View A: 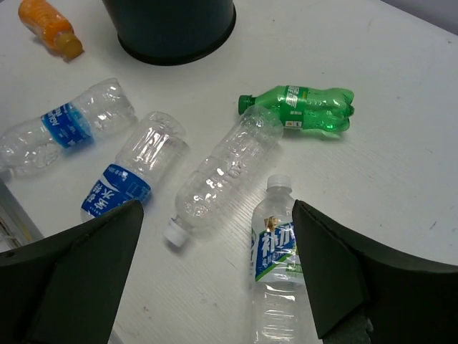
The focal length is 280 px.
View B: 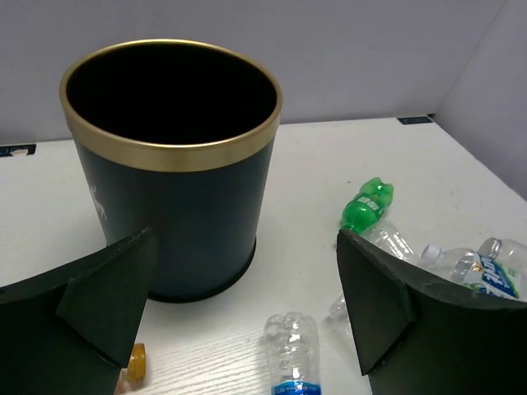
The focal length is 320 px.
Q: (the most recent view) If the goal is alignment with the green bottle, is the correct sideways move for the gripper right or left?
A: Right
